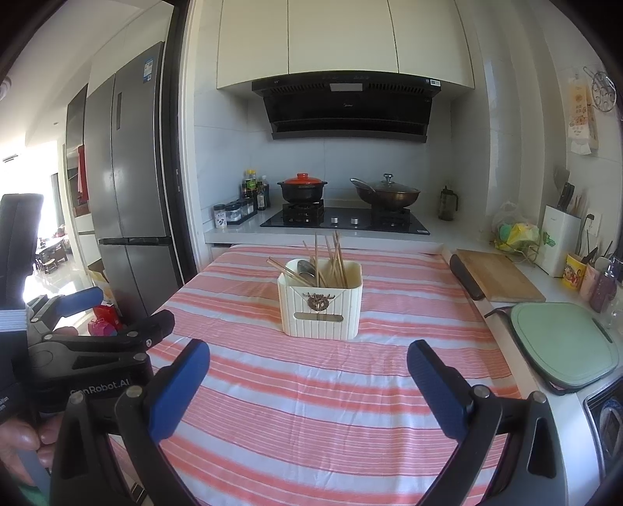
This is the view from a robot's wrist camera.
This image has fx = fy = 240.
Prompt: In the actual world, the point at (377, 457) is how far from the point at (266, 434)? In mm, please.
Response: 164 millimetres

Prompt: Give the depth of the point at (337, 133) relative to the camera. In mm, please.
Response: 1168 millimetres

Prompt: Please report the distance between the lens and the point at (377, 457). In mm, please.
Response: 245 millimetres

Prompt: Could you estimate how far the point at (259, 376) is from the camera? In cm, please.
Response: 39.7 centimetres

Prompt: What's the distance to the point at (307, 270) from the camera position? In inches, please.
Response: 21.5 inches

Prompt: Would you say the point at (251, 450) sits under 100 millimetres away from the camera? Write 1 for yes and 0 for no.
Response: 0

